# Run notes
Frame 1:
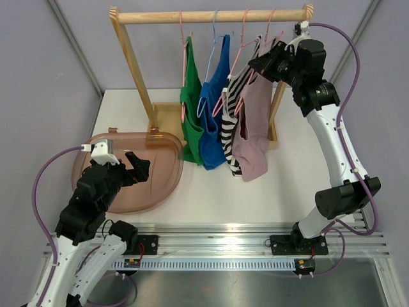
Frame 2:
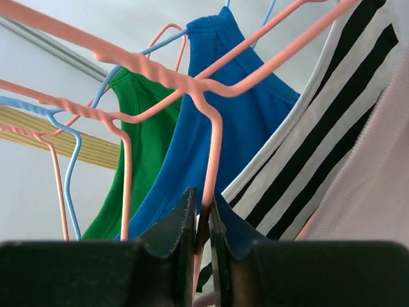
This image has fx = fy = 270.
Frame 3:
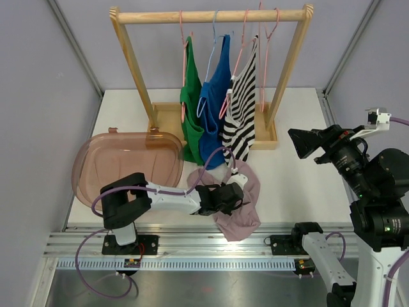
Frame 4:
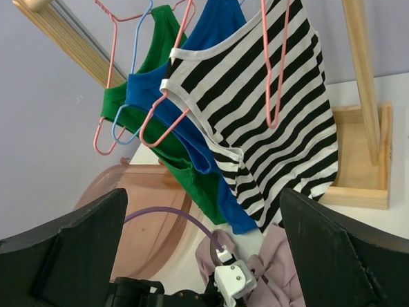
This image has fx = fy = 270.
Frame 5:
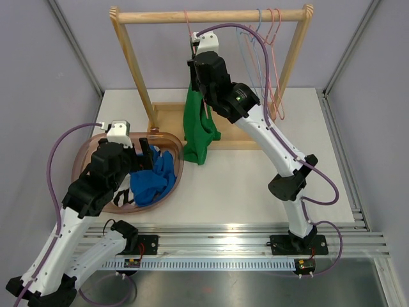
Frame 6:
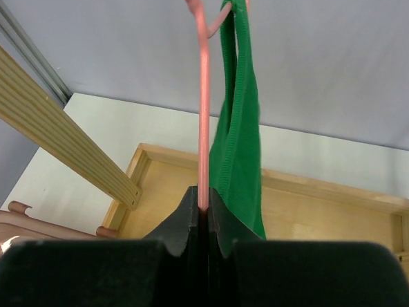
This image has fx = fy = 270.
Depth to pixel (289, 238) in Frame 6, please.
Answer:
0.518 metres
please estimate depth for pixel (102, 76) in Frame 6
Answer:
0.665 metres
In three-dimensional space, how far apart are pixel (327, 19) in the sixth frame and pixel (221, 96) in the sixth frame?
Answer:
0.265 metres
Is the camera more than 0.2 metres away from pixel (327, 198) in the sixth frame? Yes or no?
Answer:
yes
